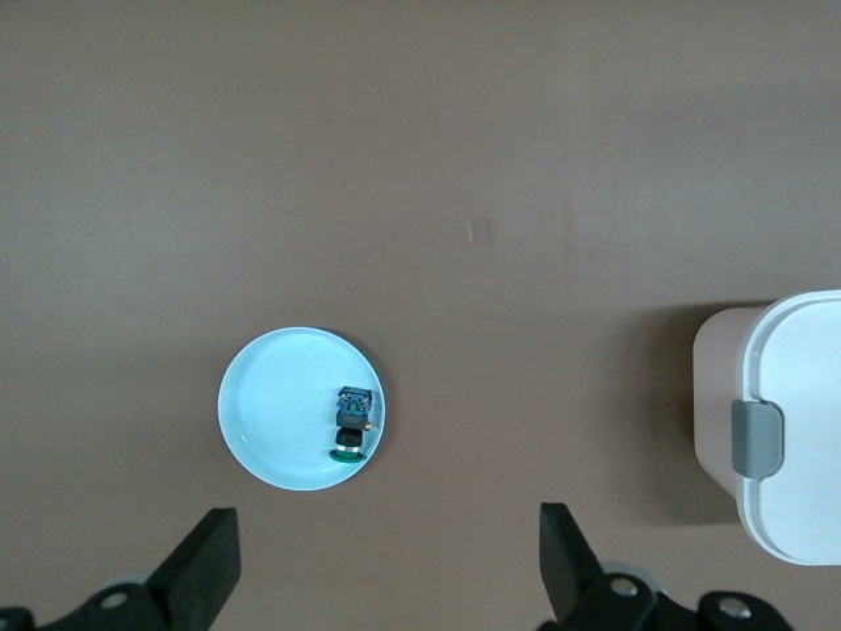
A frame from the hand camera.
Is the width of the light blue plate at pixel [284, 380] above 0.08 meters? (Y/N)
Y

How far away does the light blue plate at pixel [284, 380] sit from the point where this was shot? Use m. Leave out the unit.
0.572

